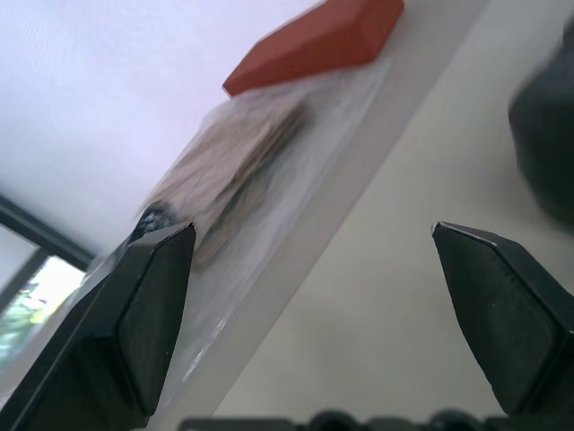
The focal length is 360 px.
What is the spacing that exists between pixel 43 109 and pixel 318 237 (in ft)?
2.186

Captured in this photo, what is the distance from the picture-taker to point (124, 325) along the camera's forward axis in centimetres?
5.9

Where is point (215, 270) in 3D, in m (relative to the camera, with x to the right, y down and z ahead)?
(-0.057, 0.043, 0.283)

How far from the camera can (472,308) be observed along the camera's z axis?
0.083 meters

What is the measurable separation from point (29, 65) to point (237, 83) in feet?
1.400

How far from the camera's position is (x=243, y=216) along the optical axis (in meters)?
0.301

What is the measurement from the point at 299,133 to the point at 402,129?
12.0 centimetres

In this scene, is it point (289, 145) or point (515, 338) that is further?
point (289, 145)

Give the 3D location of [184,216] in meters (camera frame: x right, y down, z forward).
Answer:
(-0.100, 0.000, 0.346)

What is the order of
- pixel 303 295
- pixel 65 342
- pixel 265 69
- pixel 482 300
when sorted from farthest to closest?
pixel 265 69
pixel 303 295
pixel 482 300
pixel 65 342

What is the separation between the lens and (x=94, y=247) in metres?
0.728

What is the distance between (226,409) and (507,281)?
17.5cm

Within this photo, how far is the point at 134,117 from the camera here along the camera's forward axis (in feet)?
2.327

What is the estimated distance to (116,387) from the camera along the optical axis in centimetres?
6.2

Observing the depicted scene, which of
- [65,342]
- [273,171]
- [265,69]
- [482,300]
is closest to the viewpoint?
[65,342]

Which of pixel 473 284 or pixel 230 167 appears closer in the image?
pixel 473 284

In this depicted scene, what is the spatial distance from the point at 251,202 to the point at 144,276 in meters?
0.238

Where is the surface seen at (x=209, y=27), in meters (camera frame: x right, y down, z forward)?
(-0.127, -0.310, 0.574)

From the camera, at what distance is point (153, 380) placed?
0.227ft

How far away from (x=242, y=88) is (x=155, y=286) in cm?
45.7

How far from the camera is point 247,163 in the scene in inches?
12.72

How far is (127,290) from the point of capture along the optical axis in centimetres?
6.3

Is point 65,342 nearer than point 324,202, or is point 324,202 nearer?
point 65,342
